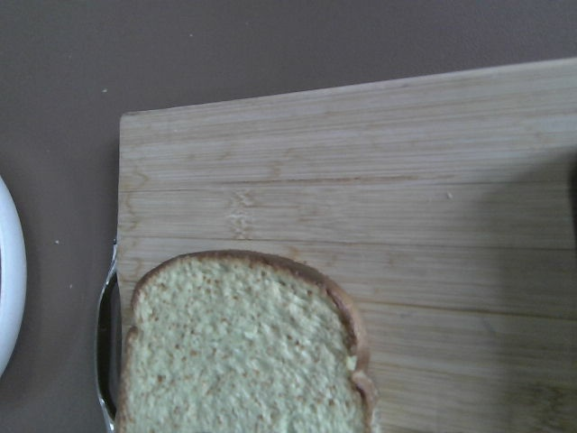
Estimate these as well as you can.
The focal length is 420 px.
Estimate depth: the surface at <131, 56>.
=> approx. 239mm
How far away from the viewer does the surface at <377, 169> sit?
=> approx. 172mm
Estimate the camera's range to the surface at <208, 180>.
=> approx. 201mm
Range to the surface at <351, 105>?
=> approx. 177mm
